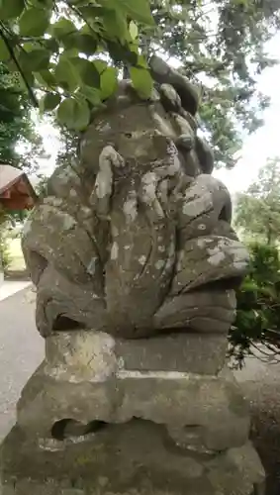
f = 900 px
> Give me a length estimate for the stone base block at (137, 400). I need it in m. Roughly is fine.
0.6
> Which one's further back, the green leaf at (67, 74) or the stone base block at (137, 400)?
stone base block
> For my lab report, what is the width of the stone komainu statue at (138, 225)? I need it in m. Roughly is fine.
0.7
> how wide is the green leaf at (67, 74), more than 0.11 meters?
no
